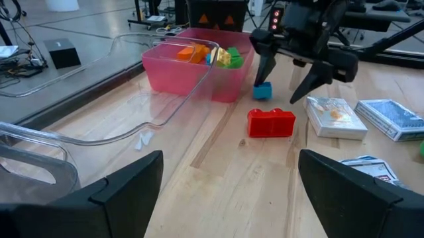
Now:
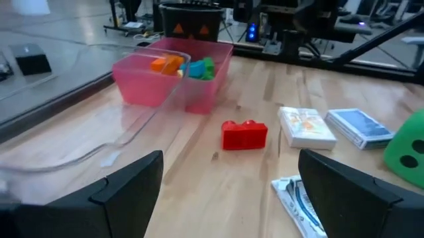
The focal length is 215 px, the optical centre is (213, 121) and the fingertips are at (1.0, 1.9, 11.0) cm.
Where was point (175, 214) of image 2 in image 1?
[204, 196]
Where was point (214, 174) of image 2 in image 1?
[242, 159]
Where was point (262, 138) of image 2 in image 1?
[289, 126]
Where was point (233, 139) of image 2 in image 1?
[260, 126]
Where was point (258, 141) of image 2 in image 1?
[285, 129]
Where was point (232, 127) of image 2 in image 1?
[259, 114]
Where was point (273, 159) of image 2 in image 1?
[300, 147]
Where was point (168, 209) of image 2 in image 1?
[197, 191]
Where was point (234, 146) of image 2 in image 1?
[261, 133]
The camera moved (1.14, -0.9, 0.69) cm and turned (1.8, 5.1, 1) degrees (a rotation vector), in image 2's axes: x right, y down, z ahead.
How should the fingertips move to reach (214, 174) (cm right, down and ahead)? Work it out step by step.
Same point in image 1: (242, 159)
Lens distortion: small, but the parallax is too slight for a reliable depth
Depth: about 26.8 cm
Right of the camera = (x - centre x) * depth / focal length = (214 - 213) * 26.8 / 215 = 0.1 cm
Down from the camera = (y - centre y) * depth / focal length = (174 - 121) * 26.8 / 215 = 6.6 cm
From the fingertips = (right, down, depth) - fingertips = (0.1, 6.6, 26.8) - (1.0, 1.9, 11.0) = (-0.9, 4.7, 15.8) cm
Would closing now pinch that exact spot? no
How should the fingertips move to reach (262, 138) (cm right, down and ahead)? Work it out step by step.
Same point in image 1: (289, 126)
Lens distortion: small
Without the rotation = (289, 126) rotated by (-1.8, -5.1, -1) degrees = (268, 131)
Parallax in y = 131 - 138 = -7 px, too small to triangulate
Depth: about 30.4 cm
Right of the camera = (x - centre x) * depth / focal length = (262 - 213) * 30.4 / 215 = 6.9 cm
Down from the camera = (y - centre y) * depth / focal length = (138 - 121) * 30.4 / 215 = 2.4 cm
From the fingertips = (right, down, depth) - fingertips = (6.9, 2.4, 30.4) - (1.0, 1.9, 11.0) = (5.9, 0.5, 19.4) cm
Would closing now pinch that exact spot? no
